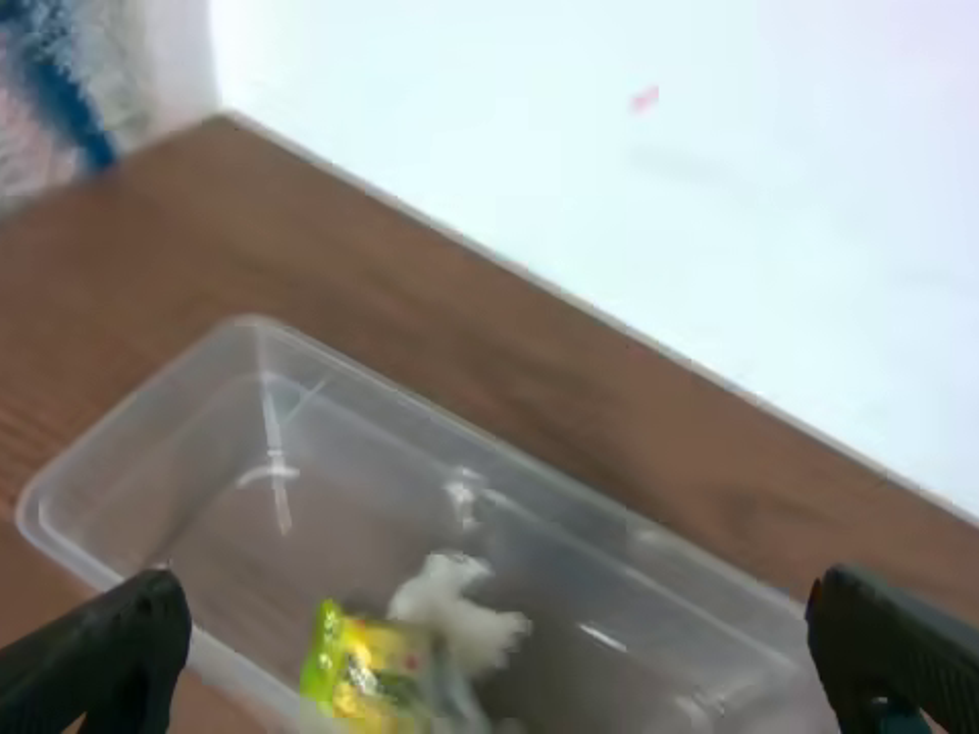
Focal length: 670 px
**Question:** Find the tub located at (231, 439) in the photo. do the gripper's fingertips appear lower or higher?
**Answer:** lower

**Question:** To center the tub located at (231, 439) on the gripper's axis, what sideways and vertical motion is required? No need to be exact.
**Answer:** left by 14 centimeters and down by 11 centimeters

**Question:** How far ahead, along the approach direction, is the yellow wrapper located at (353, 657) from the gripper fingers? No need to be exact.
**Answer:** 14 centimeters

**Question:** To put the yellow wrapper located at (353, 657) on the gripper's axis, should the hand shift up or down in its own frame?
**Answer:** down

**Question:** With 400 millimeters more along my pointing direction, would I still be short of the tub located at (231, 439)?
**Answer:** no

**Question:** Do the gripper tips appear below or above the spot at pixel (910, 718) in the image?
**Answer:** above

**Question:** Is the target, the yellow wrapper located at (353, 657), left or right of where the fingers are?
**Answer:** left

